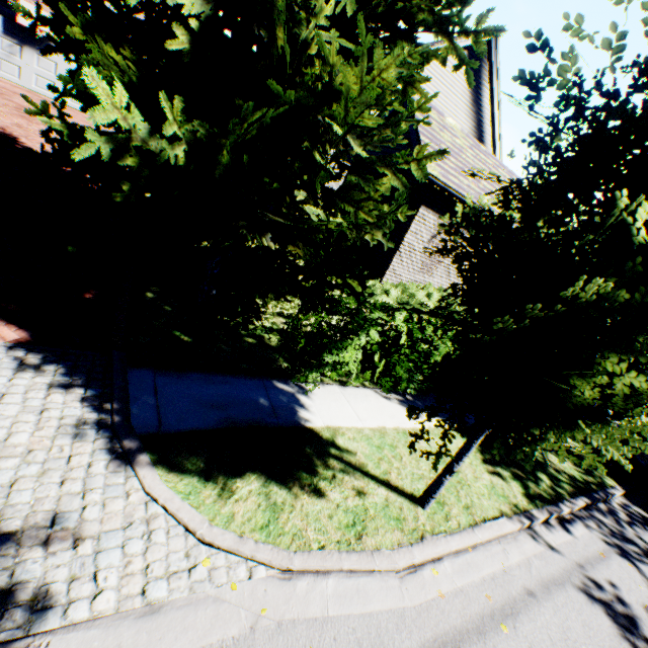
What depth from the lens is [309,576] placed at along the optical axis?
10.7 feet

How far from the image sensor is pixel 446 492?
203 inches

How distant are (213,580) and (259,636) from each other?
23.0 inches

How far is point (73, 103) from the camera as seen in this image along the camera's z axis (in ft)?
59.5

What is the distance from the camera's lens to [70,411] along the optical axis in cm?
370

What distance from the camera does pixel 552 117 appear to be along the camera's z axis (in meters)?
3.25

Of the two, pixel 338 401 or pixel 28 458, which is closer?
pixel 28 458

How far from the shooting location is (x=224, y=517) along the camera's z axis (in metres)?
3.33

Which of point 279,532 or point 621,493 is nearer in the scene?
point 279,532

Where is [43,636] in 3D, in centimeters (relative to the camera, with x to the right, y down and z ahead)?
(-191, 212, 220)

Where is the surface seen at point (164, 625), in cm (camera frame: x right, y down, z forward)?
(-123, 233, 251)

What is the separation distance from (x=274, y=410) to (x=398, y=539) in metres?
2.41

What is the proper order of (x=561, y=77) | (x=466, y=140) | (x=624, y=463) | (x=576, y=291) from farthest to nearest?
1. (x=466, y=140)
2. (x=561, y=77)
3. (x=624, y=463)
4. (x=576, y=291)

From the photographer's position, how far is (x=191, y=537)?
312cm

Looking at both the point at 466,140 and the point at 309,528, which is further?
the point at 466,140

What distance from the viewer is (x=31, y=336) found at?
445 centimetres

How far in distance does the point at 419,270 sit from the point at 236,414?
8.45 m

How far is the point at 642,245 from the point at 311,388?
4.91m

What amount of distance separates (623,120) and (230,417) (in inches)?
208

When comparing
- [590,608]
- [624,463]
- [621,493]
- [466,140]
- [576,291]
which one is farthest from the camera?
[466,140]

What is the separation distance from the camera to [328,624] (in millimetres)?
2977

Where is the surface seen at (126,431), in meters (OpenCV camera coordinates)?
(-2.27, 1.24, 3.71)

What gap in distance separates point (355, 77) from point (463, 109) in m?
17.2
